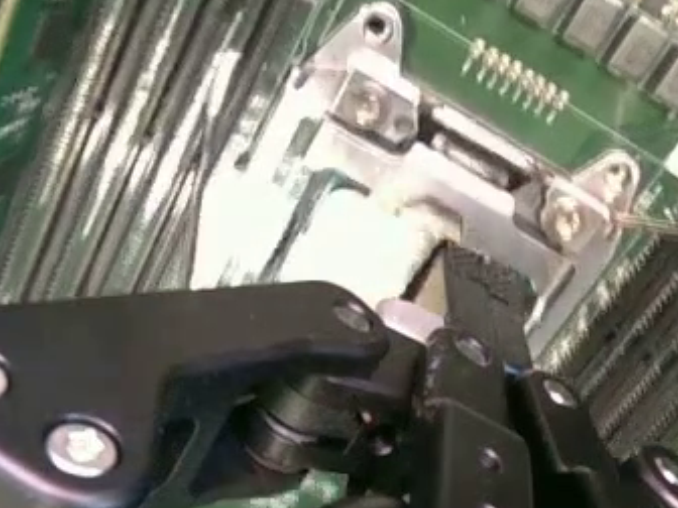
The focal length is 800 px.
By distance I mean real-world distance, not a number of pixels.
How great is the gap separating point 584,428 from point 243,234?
0.085 m

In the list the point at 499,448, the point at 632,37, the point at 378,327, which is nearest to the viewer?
the point at 499,448

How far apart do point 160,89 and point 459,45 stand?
2.31 inches

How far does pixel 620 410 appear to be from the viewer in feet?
0.597

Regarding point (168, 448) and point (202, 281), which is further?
point (202, 281)

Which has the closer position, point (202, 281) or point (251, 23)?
point (251, 23)

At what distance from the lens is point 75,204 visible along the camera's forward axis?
0.173m

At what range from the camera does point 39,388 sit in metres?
0.077

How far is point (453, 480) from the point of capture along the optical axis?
0.278 ft

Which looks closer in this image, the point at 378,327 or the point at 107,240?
the point at 378,327

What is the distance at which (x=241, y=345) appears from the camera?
98mm

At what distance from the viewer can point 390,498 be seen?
0.089 meters

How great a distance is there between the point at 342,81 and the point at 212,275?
50 mm

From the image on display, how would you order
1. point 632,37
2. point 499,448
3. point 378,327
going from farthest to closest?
point 632,37
point 378,327
point 499,448

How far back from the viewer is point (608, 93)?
0.158 meters

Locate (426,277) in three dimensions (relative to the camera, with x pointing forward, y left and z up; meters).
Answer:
(0.162, -0.018, -0.005)

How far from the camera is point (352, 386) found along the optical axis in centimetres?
10.9

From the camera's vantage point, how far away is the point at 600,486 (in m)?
0.097

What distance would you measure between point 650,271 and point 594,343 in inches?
0.81

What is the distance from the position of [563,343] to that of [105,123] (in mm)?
108

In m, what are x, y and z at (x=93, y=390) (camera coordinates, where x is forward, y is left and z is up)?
(0.080, 0.024, -0.014)

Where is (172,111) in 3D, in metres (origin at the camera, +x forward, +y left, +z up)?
(0.165, 0.032, 0.028)

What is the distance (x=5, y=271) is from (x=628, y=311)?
137 mm
